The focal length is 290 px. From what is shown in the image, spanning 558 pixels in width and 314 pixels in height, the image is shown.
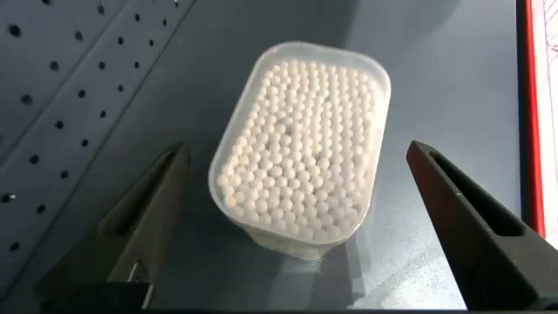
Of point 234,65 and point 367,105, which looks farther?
point 234,65

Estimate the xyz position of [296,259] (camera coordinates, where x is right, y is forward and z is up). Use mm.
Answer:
(11, 180, -61)

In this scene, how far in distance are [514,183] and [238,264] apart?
0.186 meters

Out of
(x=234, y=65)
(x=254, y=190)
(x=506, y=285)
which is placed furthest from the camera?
(x=234, y=65)

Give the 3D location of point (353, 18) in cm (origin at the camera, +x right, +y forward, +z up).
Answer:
(7.0, 26.9, 13.4)

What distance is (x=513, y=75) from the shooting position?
0.716 ft

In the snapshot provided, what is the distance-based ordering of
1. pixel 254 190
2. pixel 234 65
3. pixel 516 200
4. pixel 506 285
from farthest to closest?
pixel 234 65, pixel 516 200, pixel 254 190, pixel 506 285

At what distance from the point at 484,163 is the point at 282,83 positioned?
0.154m

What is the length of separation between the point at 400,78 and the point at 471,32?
0.256ft

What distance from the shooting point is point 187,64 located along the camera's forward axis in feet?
0.884

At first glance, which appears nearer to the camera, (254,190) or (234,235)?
(254,190)

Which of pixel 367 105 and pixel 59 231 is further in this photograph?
pixel 59 231

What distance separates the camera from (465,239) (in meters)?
0.088

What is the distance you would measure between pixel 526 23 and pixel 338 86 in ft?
0.743

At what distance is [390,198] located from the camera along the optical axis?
0.623 ft

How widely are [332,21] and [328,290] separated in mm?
233

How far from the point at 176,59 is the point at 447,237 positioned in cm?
26.4

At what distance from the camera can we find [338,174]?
116 millimetres

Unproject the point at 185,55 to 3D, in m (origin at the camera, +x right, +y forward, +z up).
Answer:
(-0.090, 0.275, 0.102)

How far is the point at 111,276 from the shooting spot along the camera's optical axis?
68 mm

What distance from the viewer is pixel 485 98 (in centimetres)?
21.4

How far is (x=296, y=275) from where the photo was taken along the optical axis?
17.6 centimetres

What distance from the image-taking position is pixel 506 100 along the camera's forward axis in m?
0.210
